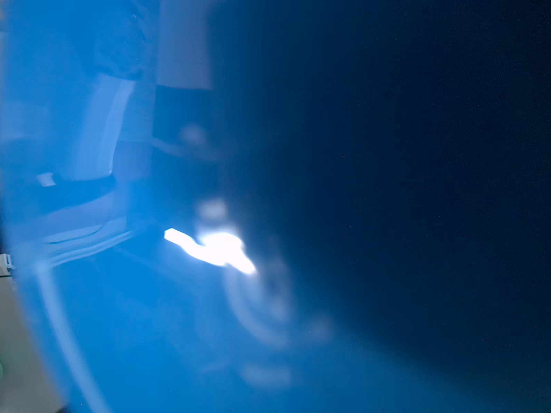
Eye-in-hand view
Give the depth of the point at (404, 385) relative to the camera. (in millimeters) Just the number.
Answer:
156
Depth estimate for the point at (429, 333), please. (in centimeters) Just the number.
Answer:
14.5
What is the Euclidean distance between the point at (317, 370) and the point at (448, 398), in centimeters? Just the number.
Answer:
11.8
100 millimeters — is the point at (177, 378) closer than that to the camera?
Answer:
No.
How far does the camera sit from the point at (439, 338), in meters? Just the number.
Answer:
0.143
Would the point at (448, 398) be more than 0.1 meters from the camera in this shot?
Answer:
No.
